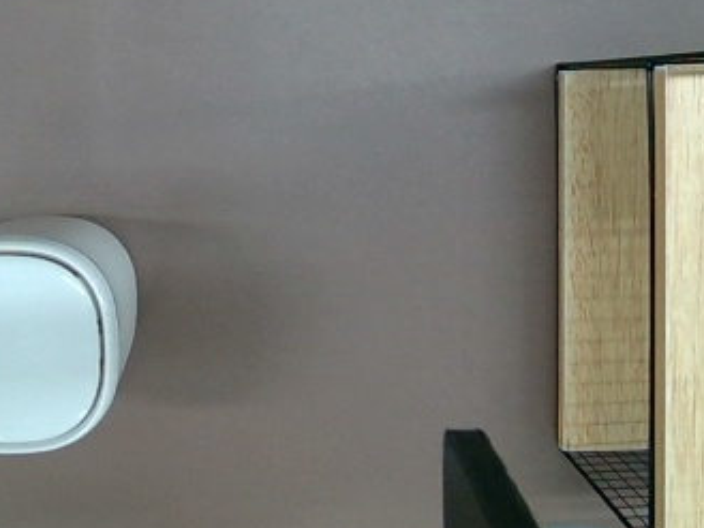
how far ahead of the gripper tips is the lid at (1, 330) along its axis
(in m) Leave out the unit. 0.331
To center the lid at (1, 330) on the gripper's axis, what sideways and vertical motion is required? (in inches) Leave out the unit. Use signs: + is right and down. -5.8, 4.0
